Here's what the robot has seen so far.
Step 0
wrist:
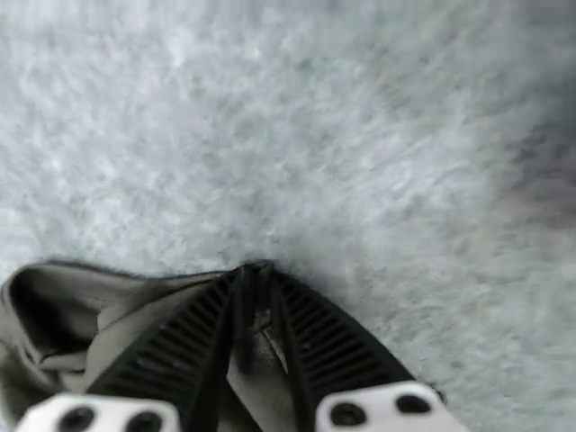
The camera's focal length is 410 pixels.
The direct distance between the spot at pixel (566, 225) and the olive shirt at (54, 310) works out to 156 mm.
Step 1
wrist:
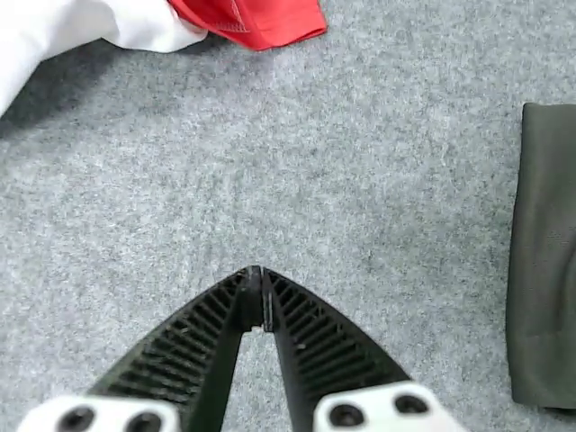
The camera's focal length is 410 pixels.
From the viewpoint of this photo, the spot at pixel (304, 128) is 241 mm away.
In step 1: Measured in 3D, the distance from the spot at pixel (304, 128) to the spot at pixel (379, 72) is 54 mm.
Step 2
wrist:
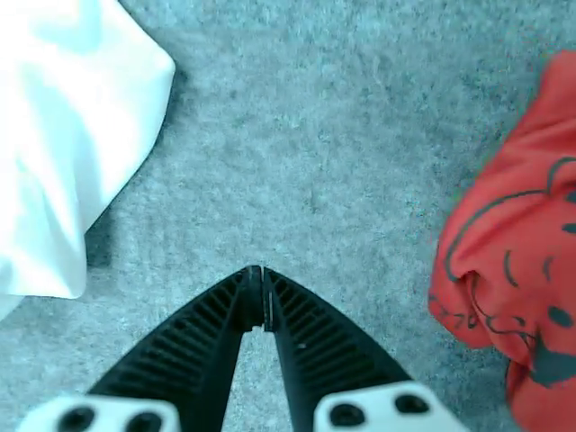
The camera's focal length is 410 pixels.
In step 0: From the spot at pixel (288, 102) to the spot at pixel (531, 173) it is 60 mm.
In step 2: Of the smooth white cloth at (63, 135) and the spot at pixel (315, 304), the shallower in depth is the spot at pixel (315, 304).
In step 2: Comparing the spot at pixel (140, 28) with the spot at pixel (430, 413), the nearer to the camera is the spot at pixel (430, 413).
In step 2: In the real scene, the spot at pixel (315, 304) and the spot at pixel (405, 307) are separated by 137 mm, point to point.
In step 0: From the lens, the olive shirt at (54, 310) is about 139 mm away.
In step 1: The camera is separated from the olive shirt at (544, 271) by 217 mm.
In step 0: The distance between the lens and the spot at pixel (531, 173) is 98 mm.
